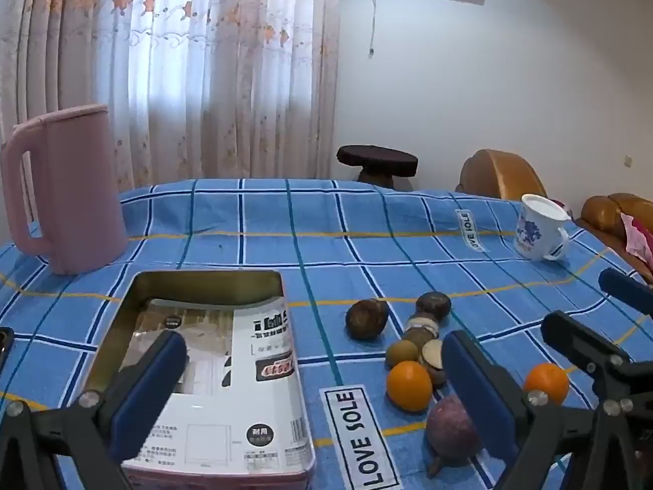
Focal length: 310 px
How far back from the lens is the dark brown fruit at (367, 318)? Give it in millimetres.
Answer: 278
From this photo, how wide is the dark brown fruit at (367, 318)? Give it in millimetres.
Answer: 39
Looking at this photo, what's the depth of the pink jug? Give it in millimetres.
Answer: 315
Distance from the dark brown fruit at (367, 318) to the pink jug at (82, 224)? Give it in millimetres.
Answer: 361
